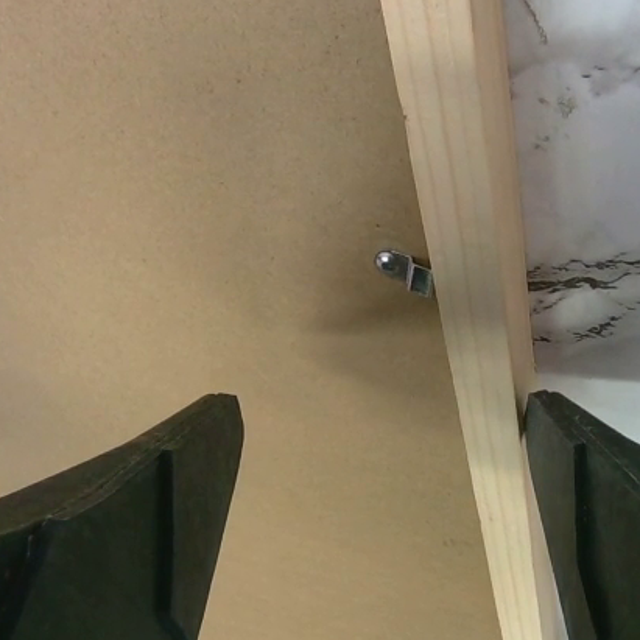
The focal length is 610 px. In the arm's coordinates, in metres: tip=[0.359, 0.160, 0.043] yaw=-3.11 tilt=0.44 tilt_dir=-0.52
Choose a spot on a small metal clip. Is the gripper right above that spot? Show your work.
Small metal clip: at (394, 265)
Where the gripper would land: (411, 357)
Offset right in the image ≈ -0.003 m
Offset up in the image ≈ 0.028 m
Image right, in the arm's axes = (cos(yaw), sin(yaw)) = (cos(-3.11), sin(-3.11)) = (-1.000, -0.032)
Image up, in the arm's axes = (-sin(yaw), cos(yaw)) = (0.032, -1.000)
Move = offset right × image right + offset up × image up = -0.003 × (-1.000, -0.032) + 0.028 × (0.032, -1.000) = (0.004, -0.028) m
New position = tip + move = (0.359, 0.160) + (0.004, -0.028) = (0.363, 0.132) m
Length of the move = √(0.004² + (-0.028)²) = 0.028 m
Lined up (within 0.02 m)? 0.028 ≥ 0.02, so no
